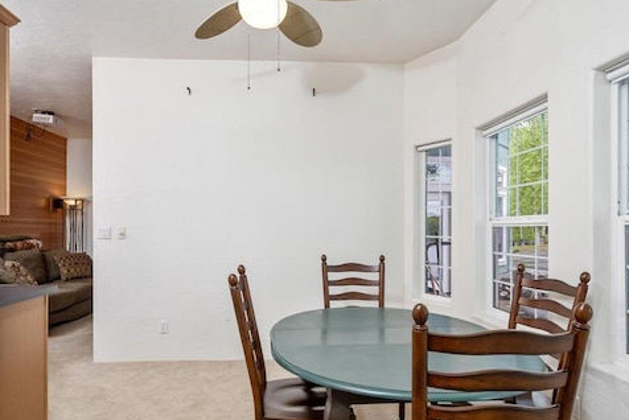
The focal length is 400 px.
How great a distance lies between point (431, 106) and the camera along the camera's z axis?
3597mm

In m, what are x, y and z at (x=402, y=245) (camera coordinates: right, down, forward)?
(0.80, 0.33, 3.76)

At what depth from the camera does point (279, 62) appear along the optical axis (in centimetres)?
371

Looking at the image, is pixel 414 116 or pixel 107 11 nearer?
pixel 107 11

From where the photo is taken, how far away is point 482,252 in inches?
121

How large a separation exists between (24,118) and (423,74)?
5.05m

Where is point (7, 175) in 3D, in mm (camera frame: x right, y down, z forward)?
(-1528, -173, 1948)

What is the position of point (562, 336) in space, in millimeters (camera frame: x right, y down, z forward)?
(572, 294, 949)

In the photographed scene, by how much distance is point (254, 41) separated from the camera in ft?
10.9

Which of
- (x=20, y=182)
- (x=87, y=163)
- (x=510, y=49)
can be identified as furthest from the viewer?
(x=87, y=163)

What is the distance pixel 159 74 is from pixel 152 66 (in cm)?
9

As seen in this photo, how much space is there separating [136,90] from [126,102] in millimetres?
142

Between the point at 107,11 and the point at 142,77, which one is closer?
the point at 107,11

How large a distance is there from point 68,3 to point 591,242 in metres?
3.37

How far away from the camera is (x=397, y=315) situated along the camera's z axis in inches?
88.2

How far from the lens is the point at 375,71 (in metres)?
3.81

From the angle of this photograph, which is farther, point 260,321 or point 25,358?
point 260,321

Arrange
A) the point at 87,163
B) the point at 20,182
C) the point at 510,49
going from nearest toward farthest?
the point at 510,49
the point at 20,182
the point at 87,163

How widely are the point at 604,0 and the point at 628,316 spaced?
4.71 ft

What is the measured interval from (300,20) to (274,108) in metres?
1.62

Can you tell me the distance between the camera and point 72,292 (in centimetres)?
468

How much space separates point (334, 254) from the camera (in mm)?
3693

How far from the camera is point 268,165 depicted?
12.1 feet
